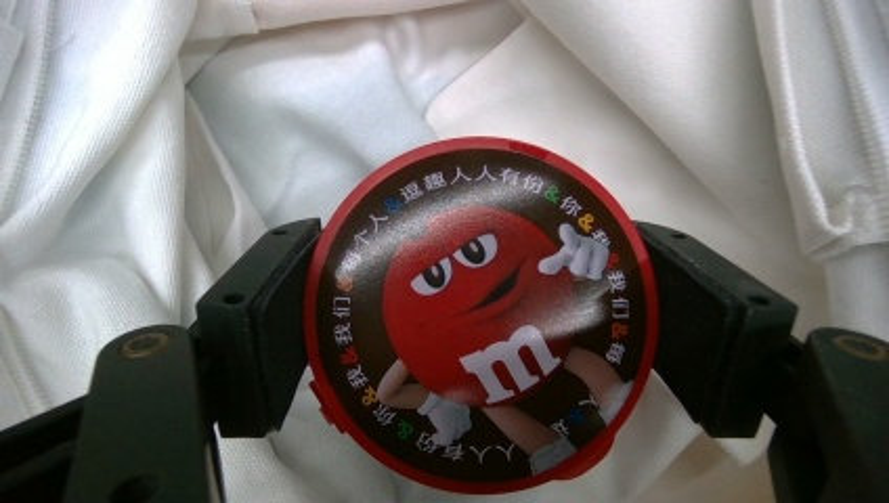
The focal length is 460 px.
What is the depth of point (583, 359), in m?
0.082
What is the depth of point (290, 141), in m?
0.171
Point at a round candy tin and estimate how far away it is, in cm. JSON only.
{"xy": [483, 302], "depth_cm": 8.2}
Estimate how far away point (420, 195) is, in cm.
8.3
